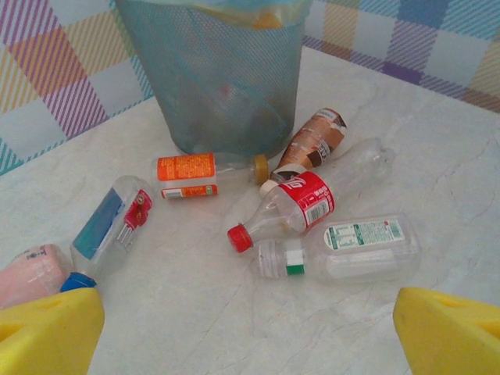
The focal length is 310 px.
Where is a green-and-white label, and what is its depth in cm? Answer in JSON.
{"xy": [353, 234], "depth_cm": 31.6}
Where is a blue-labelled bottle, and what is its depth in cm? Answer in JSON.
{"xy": [101, 245], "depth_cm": 35.7}
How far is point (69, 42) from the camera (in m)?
0.513
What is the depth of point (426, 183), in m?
0.429
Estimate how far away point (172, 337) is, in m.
0.322
